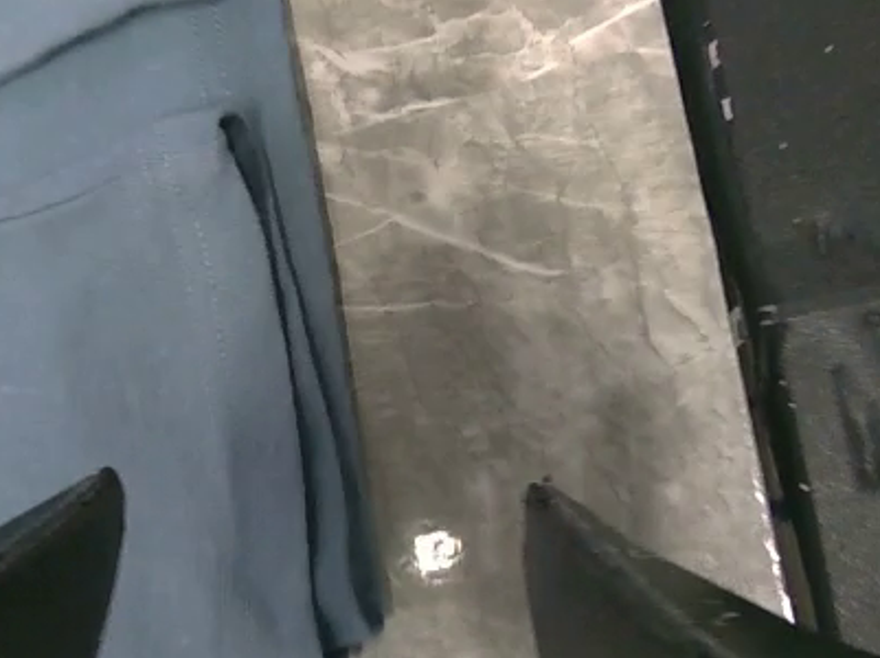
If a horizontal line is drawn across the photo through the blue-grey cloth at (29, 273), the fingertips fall below it.
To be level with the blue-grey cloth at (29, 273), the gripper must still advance 7.6 centimeters.
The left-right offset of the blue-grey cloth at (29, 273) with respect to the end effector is 7.5 centimeters to the left.
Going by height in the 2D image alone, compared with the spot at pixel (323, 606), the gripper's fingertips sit higher.
